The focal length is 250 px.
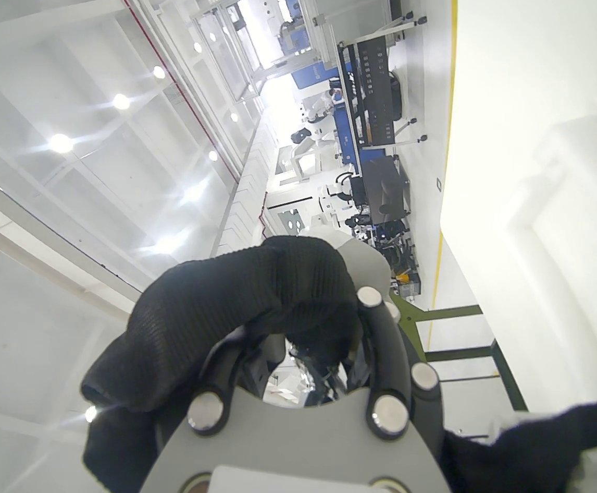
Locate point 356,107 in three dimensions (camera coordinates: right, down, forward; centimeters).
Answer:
(59.2, -137.9, 242.0)

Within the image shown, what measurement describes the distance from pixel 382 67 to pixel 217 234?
3.55 m

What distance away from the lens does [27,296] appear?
233.0 centimetres

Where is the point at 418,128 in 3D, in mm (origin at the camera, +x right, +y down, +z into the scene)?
(1378, -1344, 2786)

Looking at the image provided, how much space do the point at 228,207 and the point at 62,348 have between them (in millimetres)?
3272

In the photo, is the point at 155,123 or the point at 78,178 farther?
the point at 155,123

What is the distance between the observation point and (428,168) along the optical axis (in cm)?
274.0

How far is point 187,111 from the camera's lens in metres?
4.37

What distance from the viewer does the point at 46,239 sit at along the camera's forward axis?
2.26m

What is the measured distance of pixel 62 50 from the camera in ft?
8.83

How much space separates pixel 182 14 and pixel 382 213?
4.91 m

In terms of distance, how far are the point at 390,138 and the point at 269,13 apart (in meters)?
2.54

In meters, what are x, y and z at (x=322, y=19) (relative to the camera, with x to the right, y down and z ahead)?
(0.253, -2.288, 2.373)

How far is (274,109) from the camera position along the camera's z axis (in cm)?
572.0

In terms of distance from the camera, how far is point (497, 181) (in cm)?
36.6

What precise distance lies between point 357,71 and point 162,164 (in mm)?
3165

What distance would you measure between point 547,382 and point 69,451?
4.13m

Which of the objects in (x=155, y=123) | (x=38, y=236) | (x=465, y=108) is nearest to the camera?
(x=465, y=108)

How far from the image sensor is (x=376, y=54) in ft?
6.92

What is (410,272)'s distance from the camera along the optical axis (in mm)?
4100

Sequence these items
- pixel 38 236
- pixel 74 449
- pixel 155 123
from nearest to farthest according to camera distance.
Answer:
pixel 38 236 < pixel 74 449 < pixel 155 123

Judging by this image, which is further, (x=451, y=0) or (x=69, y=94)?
(x=69, y=94)

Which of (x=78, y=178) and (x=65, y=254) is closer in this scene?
(x=65, y=254)
